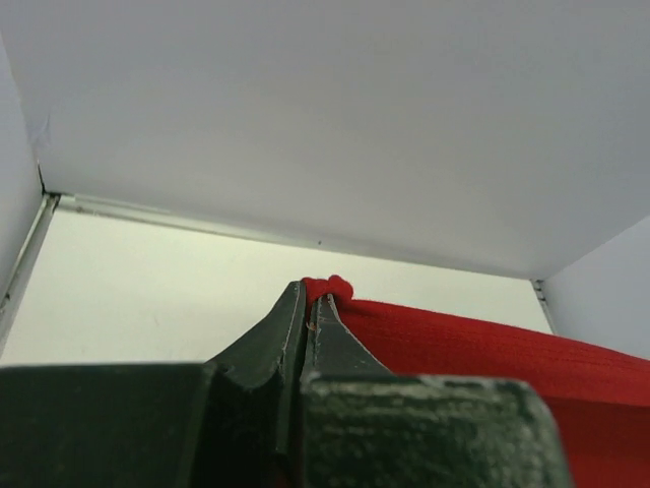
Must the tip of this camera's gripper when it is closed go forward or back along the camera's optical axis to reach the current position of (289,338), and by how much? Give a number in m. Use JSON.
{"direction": "back", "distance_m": 0.057}

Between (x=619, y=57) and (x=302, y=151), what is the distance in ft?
1.525

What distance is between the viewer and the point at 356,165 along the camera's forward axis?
0.689 metres

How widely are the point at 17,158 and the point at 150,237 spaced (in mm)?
227

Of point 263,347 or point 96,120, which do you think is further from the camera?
point 96,120

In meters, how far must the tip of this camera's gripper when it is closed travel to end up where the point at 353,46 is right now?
0.453

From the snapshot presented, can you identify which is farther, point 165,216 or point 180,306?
point 165,216

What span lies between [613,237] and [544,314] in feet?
0.812

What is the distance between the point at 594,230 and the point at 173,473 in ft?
3.549

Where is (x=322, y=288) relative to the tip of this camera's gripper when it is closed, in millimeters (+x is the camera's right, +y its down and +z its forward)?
(5, -4, -14)

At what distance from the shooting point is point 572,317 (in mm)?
1005

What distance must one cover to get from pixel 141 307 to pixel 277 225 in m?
0.305

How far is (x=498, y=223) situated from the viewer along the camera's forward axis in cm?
85.9

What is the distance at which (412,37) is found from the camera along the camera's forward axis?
0.500 meters

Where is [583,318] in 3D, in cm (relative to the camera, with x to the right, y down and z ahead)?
(64.4, 17.3, 97.7)

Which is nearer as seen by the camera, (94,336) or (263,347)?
(263,347)

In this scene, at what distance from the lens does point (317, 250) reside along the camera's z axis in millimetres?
847

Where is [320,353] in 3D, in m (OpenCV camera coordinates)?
(-0.001, 0.022, 0.083)

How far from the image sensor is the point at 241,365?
0.075 meters

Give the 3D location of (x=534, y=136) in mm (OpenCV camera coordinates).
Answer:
(349, -184, 653)

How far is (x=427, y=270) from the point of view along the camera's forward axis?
93.7 centimetres

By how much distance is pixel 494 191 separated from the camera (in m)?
0.768

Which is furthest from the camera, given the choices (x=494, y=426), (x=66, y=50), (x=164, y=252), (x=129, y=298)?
(x=164, y=252)

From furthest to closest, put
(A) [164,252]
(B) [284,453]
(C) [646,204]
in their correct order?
(C) [646,204]
(A) [164,252]
(B) [284,453]

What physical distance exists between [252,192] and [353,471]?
72.8 cm

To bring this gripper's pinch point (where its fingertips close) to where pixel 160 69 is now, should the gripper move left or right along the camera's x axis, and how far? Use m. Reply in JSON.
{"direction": "left", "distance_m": 0.208}

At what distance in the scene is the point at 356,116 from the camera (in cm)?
60.3
